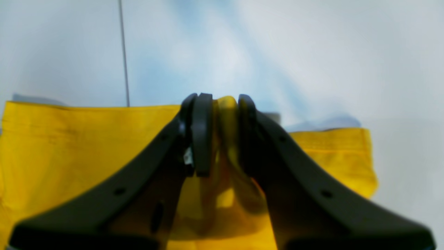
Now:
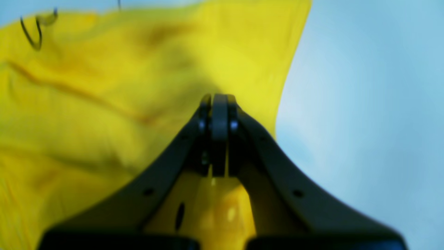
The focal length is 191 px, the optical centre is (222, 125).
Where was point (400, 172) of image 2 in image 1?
out of view
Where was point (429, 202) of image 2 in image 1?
out of view
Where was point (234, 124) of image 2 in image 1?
moved
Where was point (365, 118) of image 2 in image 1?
out of view
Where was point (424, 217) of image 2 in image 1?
out of view
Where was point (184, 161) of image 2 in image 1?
on the gripper
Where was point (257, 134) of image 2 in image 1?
on the gripper
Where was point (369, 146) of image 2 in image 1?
out of view
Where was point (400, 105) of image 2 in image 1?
out of view
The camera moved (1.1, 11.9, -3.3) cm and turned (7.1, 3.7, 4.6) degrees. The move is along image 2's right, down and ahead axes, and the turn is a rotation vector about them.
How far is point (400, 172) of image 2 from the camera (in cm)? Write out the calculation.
In image 1: out of view, so can't triangulate
Depth ≈ 16.0 cm
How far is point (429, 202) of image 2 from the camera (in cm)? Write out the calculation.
In image 1: out of view, so can't triangulate
Depth ≈ 16.0 cm
